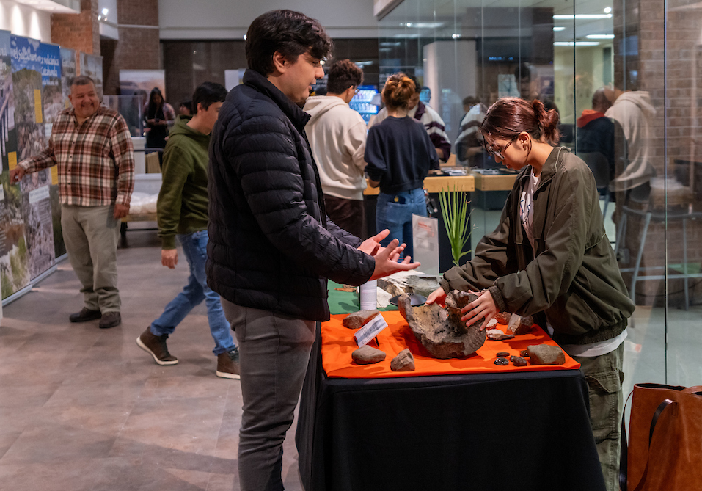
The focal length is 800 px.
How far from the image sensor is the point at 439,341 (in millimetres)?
2100

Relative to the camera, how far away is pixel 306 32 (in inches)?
80.1

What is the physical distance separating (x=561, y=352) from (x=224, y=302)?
898 millimetres

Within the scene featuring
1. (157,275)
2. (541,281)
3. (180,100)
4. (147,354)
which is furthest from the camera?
(180,100)

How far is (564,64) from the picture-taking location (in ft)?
15.4

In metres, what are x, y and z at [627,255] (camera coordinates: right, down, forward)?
(1.32, 0.05, 3.83)

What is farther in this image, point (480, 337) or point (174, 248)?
point (174, 248)

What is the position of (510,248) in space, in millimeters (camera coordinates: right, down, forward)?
(481, 9, 2425)

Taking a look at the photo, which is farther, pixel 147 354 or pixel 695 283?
pixel 147 354

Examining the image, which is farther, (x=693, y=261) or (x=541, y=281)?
(x=693, y=261)

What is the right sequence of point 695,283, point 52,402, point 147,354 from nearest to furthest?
point 695,283
point 52,402
point 147,354

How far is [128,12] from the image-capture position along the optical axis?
16717mm

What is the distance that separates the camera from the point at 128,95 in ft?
48.3

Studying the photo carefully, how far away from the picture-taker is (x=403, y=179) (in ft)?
16.7

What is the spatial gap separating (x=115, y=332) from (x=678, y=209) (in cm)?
362

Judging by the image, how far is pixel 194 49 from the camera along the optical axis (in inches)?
692

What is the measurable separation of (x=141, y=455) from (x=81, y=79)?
2.89m

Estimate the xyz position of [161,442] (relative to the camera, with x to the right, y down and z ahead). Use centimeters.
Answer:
(-82, 85, 347)

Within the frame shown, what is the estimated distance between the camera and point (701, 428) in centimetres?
151

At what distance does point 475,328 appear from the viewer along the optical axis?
2.14m

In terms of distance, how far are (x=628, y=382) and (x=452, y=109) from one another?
4661 millimetres

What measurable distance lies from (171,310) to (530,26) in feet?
9.88

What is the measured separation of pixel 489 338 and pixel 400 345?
10.3 inches
